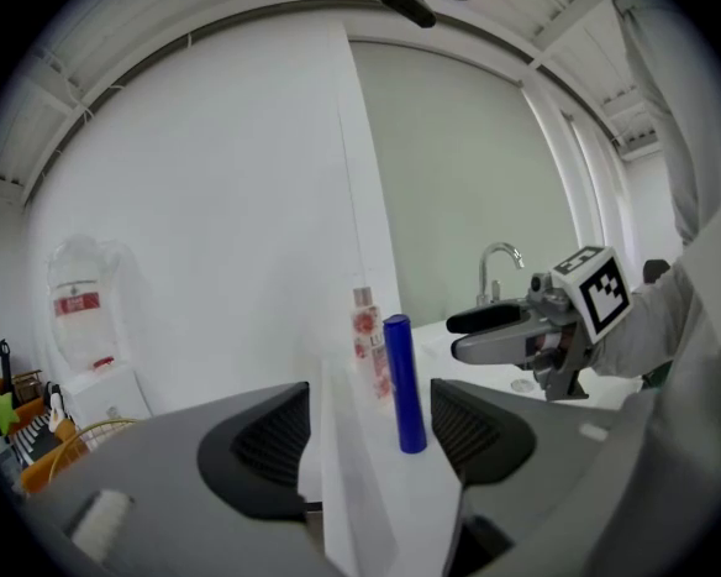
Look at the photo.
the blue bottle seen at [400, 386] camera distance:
179 millimeters
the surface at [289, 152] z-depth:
479 millimeters
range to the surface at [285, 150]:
477 millimeters
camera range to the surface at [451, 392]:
70 millimeters
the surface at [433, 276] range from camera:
689 millimeters
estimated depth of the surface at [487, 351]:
142 millimeters
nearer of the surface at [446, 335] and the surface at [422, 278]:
the surface at [446, 335]
